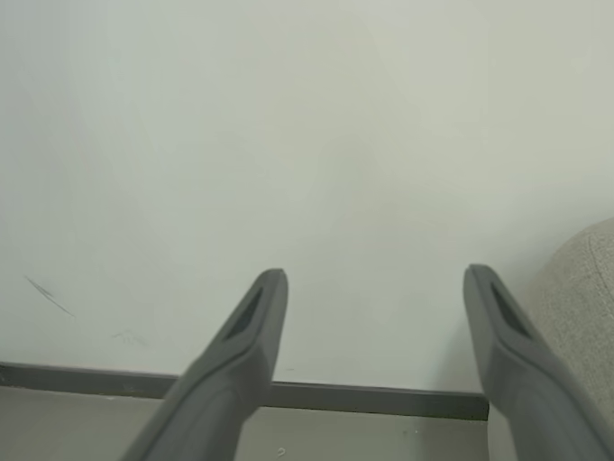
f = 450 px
<question>I want the one farther from the camera, the spot at pixel column 563, row 31 or the spot at pixel column 238, row 87.</question>
<answer>the spot at pixel column 238, row 87</answer>
<question>I want the one farther from the camera, the spot at pixel column 26, row 111 or the spot at pixel column 444, row 451.</question>
<answer>the spot at pixel column 444, row 451</answer>
<question>I want the one farther from the camera, the spot at pixel column 489, row 172 or the spot at pixel column 522, row 20.</question>
<answer>the spot at pixel column 489, row 172</answer>
